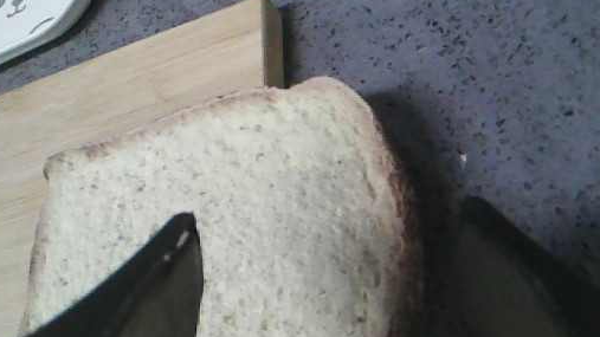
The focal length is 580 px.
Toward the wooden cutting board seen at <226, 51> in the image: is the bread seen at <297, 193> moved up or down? up
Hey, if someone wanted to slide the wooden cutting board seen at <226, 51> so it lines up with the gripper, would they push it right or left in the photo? right
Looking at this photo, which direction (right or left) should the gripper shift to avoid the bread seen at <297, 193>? right
